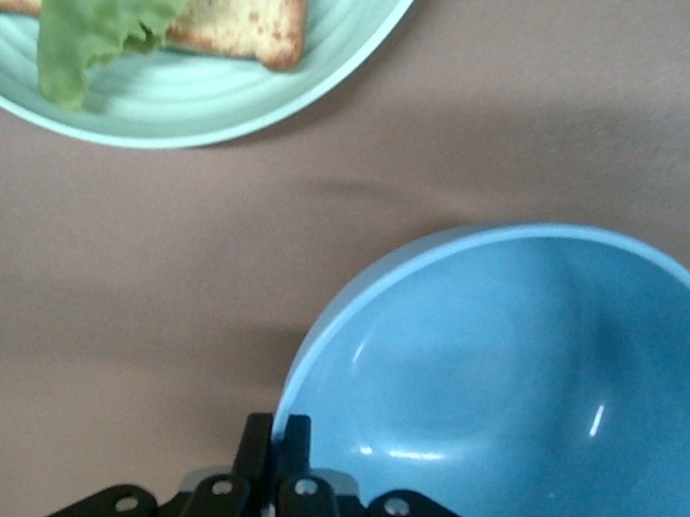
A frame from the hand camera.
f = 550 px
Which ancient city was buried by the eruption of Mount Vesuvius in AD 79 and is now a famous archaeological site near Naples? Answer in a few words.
Pompeii
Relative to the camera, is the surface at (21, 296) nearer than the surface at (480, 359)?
No
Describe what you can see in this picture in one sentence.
A black gripper is at the rim of a blue bowl on a brownish surface, with part of a pale green plate holding toast and lettuce nearby.
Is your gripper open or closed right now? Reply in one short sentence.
My gripper is closed on the rim of the bowl.
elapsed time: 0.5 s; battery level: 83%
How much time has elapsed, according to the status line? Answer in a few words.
0.5 seconds
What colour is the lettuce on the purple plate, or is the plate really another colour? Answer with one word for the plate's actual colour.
Green
